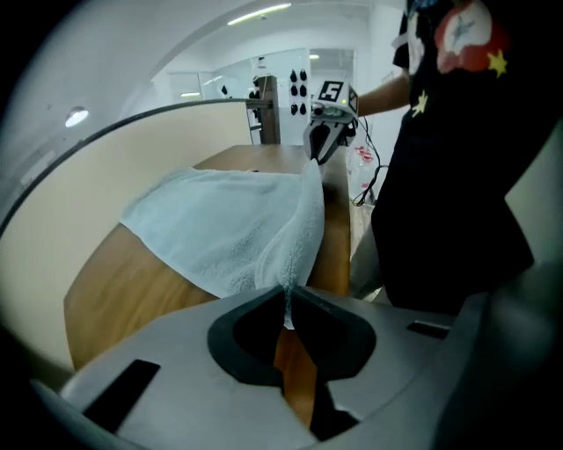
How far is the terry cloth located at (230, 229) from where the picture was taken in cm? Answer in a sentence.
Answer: That's 20.6 centimeters.
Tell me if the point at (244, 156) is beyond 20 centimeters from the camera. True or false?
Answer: True.
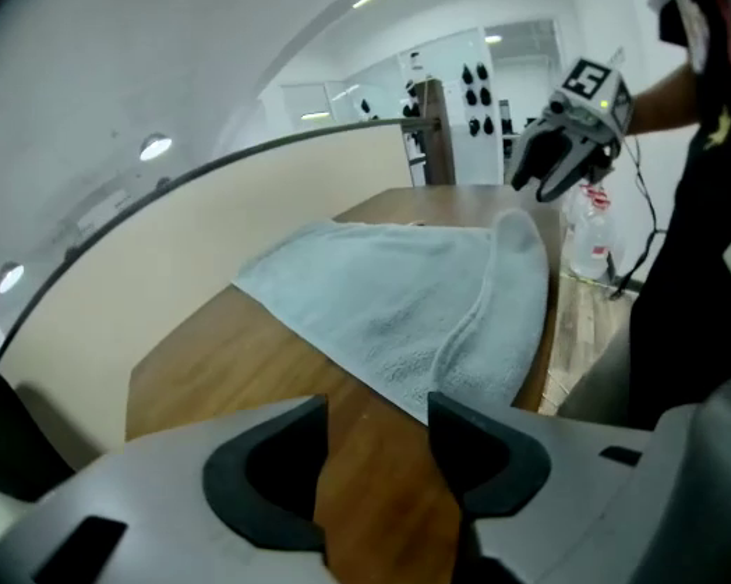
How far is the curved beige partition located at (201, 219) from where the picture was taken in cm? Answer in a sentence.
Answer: That's 39.4 centimeters.
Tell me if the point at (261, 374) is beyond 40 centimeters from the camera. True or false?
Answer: False.
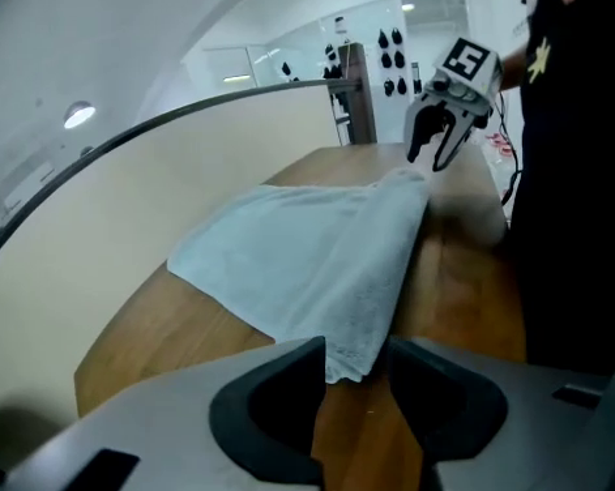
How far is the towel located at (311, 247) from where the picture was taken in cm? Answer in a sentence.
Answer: That's 27.6 centimeters.
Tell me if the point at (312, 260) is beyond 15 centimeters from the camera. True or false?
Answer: True.
